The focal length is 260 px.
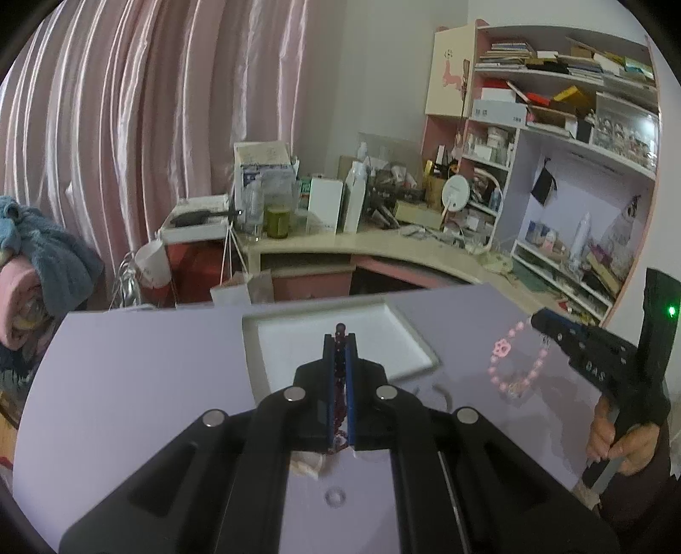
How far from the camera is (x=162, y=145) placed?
754 mm

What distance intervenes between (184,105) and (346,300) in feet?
2.953

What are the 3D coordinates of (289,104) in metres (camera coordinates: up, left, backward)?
(0.688, 0.198, -0.856)

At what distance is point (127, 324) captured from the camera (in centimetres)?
38.8

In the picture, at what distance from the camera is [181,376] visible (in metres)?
0.333

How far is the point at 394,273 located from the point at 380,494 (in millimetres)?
739

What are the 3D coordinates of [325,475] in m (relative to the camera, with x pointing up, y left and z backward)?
(-0.236, 0.017, -0.248)

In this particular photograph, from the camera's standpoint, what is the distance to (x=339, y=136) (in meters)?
1.069

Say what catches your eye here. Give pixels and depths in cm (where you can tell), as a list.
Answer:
- shallow grey tray [256,362]: 38.4 cm
- dark red bead bracelet [339,375]
- pink bracelet [517,362]
- silver cuff [443,394]: 37.3 cm

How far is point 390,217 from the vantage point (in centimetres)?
107.0

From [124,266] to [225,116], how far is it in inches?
27.72

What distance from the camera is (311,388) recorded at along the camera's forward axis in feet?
0.272

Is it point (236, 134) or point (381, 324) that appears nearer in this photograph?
point (381, 324)

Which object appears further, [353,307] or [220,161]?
[220,161]

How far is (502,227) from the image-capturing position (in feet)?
3.034

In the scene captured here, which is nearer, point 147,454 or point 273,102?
point 147,454

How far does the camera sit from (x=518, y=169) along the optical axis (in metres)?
0.812

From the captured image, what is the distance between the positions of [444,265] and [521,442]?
2.116 ft
